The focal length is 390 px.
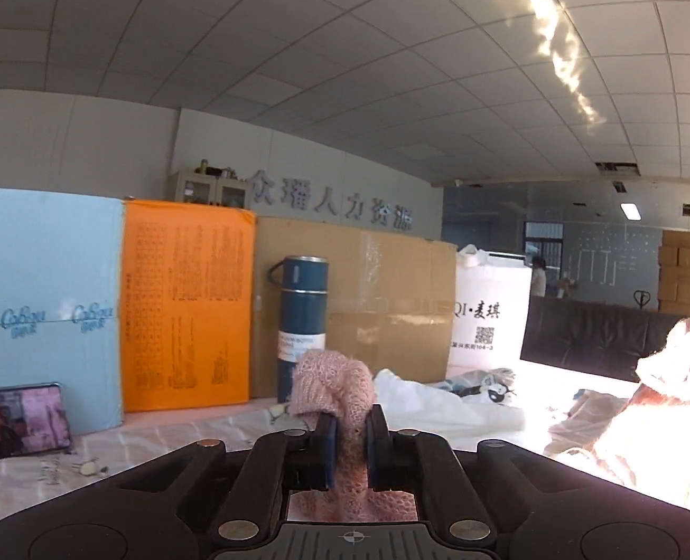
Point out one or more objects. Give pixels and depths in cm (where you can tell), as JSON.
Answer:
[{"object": "phone", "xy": [3, 423]}, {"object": "cardboard box", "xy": [381, 304], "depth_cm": 64.9}, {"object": "orange box", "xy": [188, 310], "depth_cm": 48.6}, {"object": "white bag", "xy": [492, 315], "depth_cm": 82.7}, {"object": "striped cartoon sheet", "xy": [106, 463], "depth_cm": 26.6}, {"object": "blue box", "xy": [21, 315], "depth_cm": 29.7}]

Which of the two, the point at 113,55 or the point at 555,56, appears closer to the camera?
the point at 555,56

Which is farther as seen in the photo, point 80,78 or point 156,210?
point 80,78

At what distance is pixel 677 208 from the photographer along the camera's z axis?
399.3 centimetres

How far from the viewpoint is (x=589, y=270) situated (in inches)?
197.21

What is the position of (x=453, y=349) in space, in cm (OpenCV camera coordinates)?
(24.1, 15.2, 84.8)

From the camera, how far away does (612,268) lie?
15.764 ft

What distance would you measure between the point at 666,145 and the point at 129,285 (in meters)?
4.362

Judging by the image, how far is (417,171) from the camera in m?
5.645

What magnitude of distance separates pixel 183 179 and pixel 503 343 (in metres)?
3.414

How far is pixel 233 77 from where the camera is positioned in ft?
10.507

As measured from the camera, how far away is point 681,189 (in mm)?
3497

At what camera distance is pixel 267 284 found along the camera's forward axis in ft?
1.794

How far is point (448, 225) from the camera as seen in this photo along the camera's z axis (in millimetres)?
6099

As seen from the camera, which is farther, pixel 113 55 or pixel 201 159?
pixel 201 159

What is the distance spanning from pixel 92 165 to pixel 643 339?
14.096ft

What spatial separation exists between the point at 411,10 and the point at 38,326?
257.9 centimetres

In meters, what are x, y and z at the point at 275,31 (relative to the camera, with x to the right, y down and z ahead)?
(-0.509, -1.821, 2.435)
